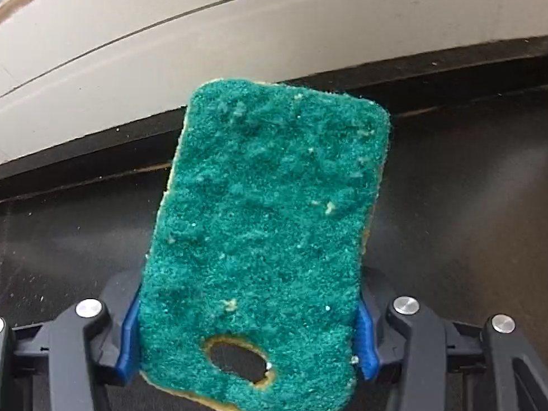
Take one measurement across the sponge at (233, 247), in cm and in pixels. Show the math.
Actual size ≈ 5.7 cm
Edge pixels: (153, 236), (360, 265)
Size in the image = √((360 - 153)² + (265 - 236)²) = 209 px
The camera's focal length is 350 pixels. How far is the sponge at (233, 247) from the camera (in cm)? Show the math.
Depth = focal length × actual size / size in the image = 350 × 5.7 / 209 = 9.5 cm
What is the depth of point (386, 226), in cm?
25.8
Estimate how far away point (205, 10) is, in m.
0.24
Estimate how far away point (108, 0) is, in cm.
22.1
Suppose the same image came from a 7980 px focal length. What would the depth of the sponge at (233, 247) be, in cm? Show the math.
Depth = focal length × actual size / size in the image = 7980 × 5.7 / 209 = 217.6 cm
